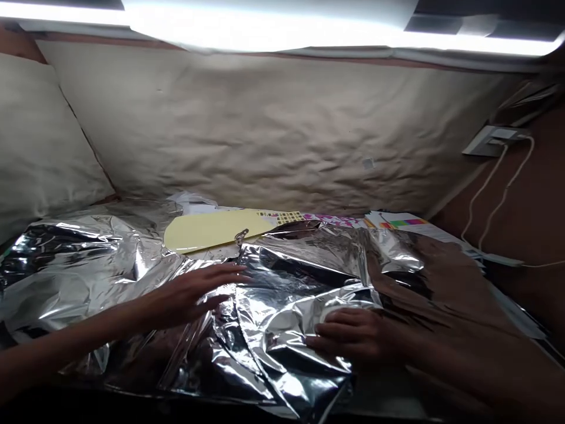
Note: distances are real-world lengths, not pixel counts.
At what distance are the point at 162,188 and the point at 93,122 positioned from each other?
301 millimetres

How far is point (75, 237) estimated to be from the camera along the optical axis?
1.251 ft

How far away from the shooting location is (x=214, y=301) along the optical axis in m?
0.269

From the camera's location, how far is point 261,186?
643 mm

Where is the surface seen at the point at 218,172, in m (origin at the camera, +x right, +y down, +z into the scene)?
(-0.210, -0.173, 0.582)

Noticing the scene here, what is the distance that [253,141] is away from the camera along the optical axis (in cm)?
52.3

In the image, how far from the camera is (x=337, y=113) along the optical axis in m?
0.481

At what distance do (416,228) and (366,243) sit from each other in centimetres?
18.4

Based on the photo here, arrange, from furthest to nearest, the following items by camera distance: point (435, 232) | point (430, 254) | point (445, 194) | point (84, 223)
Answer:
point (445, 194) → point (435, 232) → point (430, 254) → point (84, 223)

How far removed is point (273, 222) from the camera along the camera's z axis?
636 millimetres

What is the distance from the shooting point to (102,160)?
55.8 cm

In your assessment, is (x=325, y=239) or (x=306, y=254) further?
(x=325, y=239)

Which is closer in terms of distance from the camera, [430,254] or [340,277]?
[340,277]

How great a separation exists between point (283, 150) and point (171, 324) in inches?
22.14

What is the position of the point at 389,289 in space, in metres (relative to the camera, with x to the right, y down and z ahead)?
(0.241, 0.236, 0.457)

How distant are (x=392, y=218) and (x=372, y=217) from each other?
6.3 cm

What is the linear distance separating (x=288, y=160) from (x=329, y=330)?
1.725 ft

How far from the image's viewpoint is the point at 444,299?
0.463m

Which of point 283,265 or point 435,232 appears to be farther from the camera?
point 435,232

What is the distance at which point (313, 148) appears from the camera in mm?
548

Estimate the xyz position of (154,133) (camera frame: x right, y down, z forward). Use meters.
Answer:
(-0.363, -0.295, 0.479)

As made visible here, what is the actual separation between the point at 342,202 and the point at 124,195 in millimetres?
831

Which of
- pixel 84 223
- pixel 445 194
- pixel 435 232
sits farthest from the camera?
pixel 445 194
